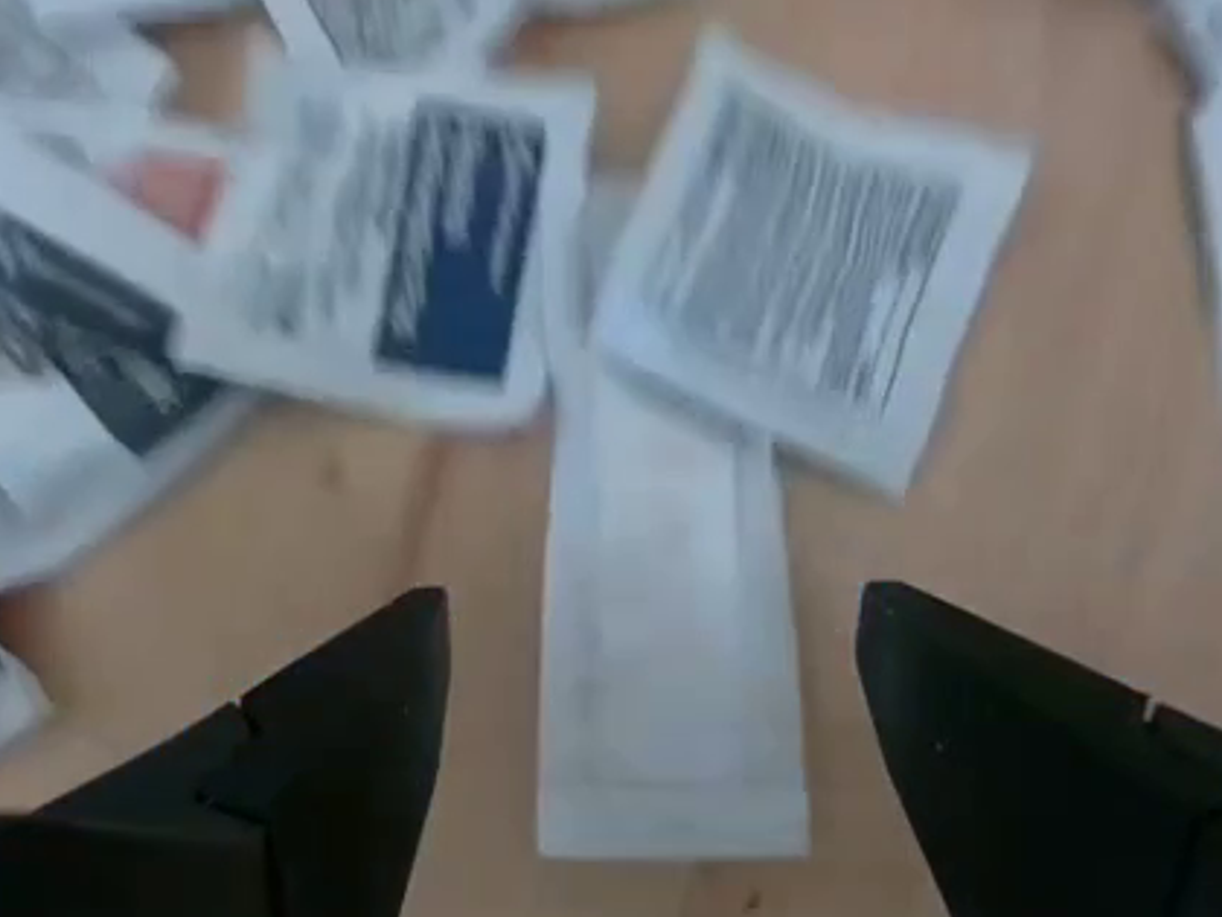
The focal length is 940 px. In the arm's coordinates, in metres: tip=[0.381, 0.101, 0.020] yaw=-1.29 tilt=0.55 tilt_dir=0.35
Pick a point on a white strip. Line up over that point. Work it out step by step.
White strip: pixel (664, 638)
Where the gripper would land: (645, 618)
Error right in the picture ≈ 0.002 m
Error up in the picture ≈ -0.003 m
Picture right, in the arm's axes = (cos(yaw), sin(yaw)) = (cos(-1.29), sin(-1.29)) = (0.277, -0.961)
Picture up, in the arm's axes = (-sin(yaw), cos(yaw)) = (0.961, 0.277)
Move = error right * picture right + error up * picture up = 0.002 * (0.277, -0.961) + (-0.003) * (0.961, 0.277) = (-0.002, -0.003) m
Target = tip + move = (0.381, 0.101) + (-0.002, -0.003) = (0.379, 0.098) m
Length of the move = sqrt((-0.002)^2 + (-0.003)^2) = 0.004 m
Lined up before the move (within 0.02 m)? 0.004 < 0.02, so yes
